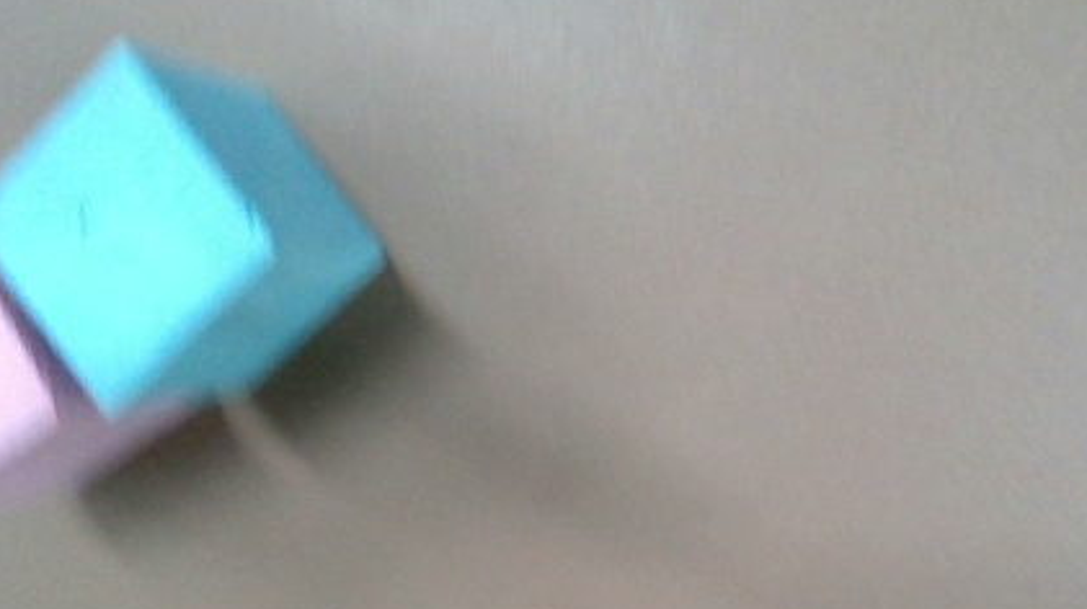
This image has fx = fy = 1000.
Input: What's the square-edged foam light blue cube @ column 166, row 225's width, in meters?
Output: 0.082 m.
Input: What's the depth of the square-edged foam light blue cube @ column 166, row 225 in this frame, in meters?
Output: 0.228 m.
